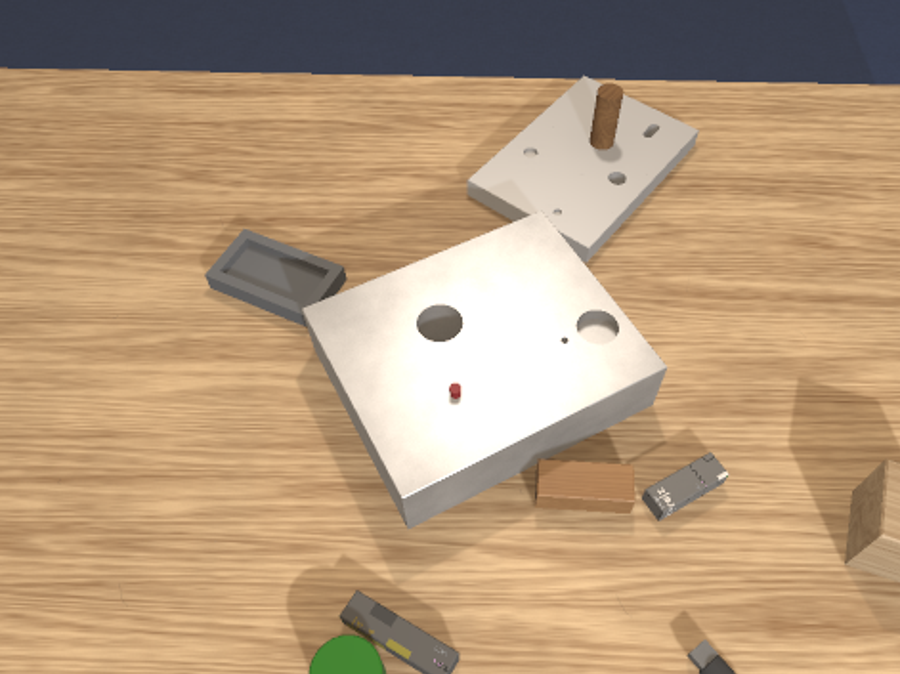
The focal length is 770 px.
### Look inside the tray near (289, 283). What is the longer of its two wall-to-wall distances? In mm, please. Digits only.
76

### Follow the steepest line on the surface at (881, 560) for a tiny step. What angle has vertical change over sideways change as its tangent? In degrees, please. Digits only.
90

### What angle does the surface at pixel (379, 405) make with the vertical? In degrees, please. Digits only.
90

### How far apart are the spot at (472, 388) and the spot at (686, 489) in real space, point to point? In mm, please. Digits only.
152

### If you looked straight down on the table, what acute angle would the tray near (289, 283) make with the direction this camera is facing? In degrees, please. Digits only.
61

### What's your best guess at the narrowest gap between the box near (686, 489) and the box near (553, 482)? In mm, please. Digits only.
8

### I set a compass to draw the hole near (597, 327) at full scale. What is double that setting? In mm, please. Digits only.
29

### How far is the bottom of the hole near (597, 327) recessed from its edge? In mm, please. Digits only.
11

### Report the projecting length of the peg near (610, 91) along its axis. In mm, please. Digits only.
52

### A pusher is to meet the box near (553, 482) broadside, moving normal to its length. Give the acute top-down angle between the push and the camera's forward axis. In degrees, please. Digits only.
5

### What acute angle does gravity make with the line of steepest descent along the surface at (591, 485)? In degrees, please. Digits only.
90

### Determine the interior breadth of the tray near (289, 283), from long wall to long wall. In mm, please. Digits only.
37

